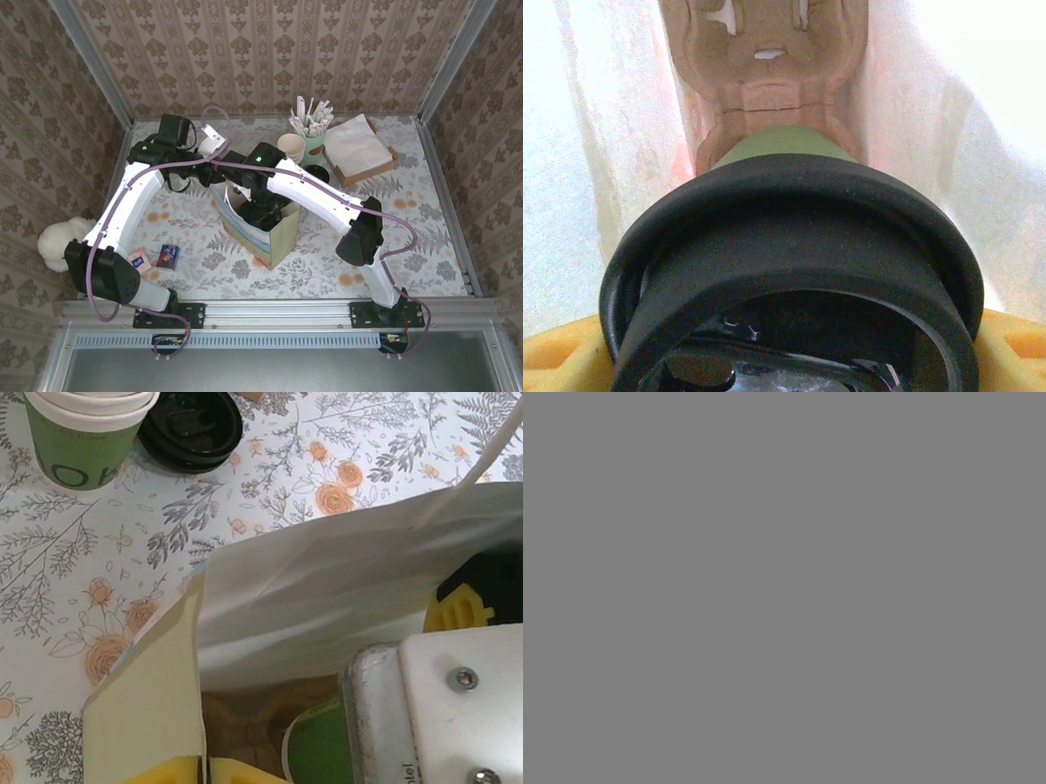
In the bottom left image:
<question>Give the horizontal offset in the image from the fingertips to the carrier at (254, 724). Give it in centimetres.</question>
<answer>Right 3.7 cm.</answer>
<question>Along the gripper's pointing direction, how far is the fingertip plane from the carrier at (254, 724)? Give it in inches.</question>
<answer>7.2 in.</answer>
